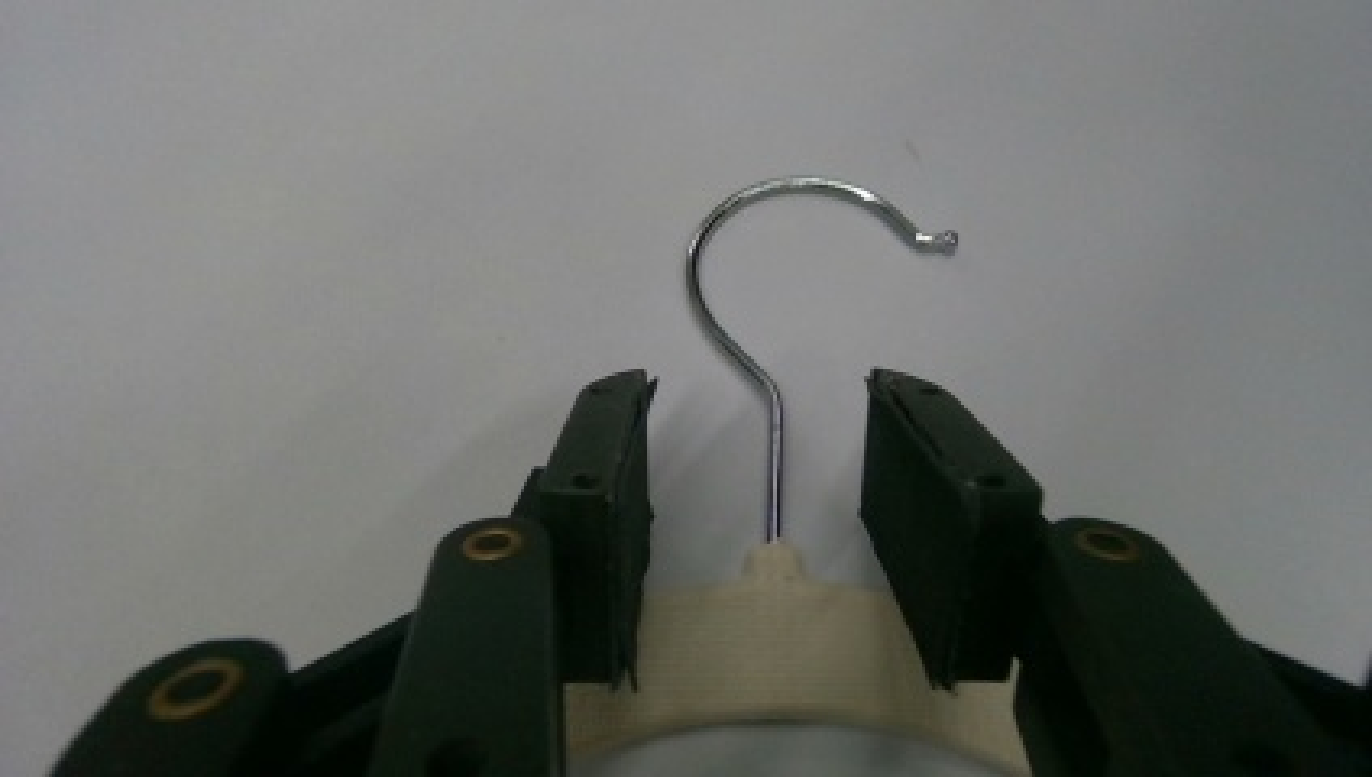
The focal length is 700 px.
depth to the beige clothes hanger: 4.0 in
